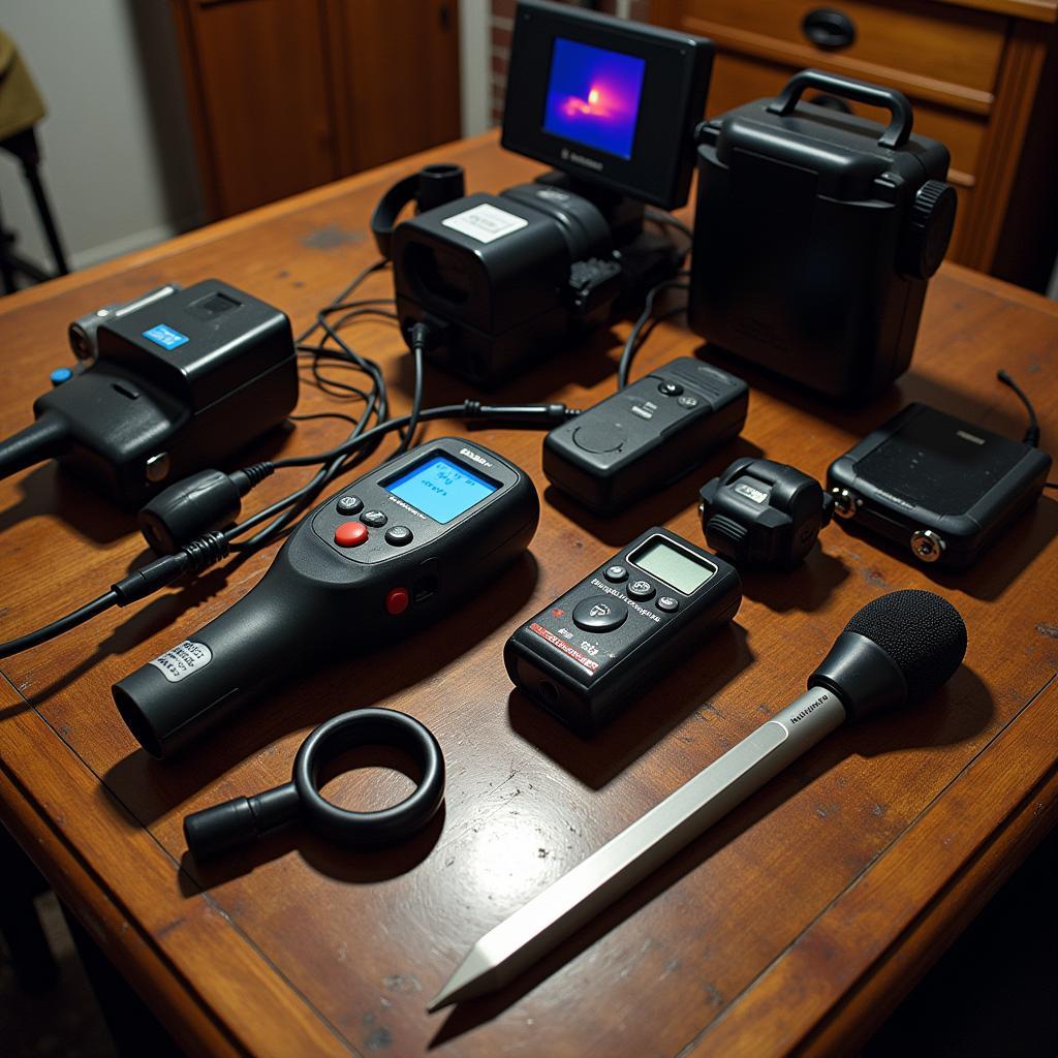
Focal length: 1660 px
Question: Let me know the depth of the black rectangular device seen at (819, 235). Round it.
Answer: 91 cm

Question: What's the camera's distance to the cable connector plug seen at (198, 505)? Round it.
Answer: 84 cm

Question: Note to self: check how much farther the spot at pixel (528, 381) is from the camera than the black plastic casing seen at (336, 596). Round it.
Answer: 22 cm

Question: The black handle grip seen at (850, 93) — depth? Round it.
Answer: 92 cm

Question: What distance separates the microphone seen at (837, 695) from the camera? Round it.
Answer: 76 cm

